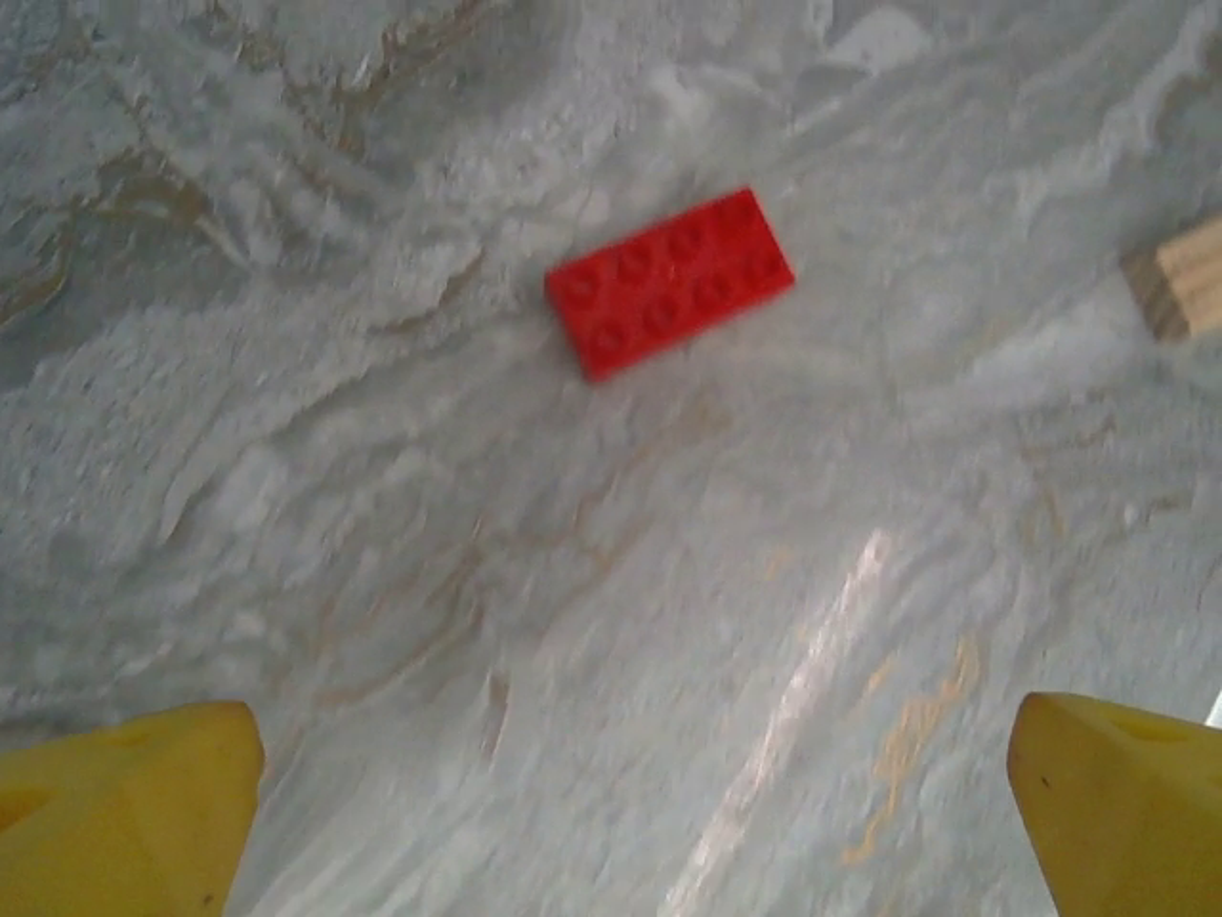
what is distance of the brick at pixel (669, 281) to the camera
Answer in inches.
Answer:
That's 8.1 inches.
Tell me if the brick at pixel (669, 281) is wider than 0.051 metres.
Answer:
No.
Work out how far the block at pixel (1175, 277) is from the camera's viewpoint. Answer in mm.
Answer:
Maybe 231 millimetres.
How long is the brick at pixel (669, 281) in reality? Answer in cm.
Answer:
6.4 centimetres or so.
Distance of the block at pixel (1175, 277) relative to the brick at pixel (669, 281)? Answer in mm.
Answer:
It's about 162 millimetres.
